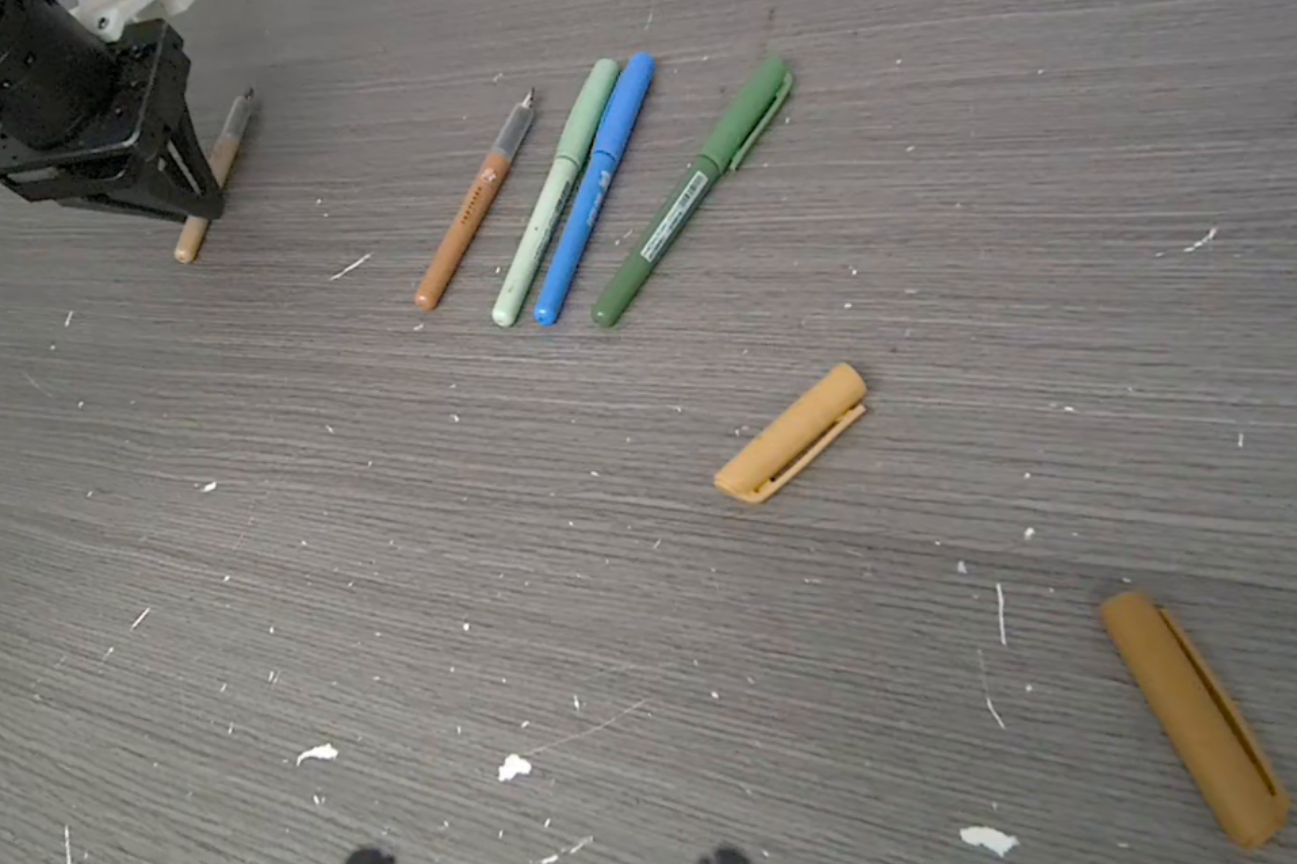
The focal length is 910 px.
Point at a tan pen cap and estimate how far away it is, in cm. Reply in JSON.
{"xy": [1216, 744], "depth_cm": 22.0}
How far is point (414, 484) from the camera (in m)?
0.364
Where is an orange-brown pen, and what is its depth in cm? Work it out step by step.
Position in the image: (520, 117)
Edge pixels: (420, 309), (532, 97)
Size in the image = sqrt((532 - 420)^2 + (309 - 97)^2) = 240 px
Actual size: about 11.7 cm
Depth = focal length * actual size / size in the image = 910 * 11.7 / 240 = 44.4 cm
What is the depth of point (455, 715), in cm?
30.8
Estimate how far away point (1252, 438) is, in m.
0.260
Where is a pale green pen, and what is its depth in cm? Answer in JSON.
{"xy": [601, 77], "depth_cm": 43.2}
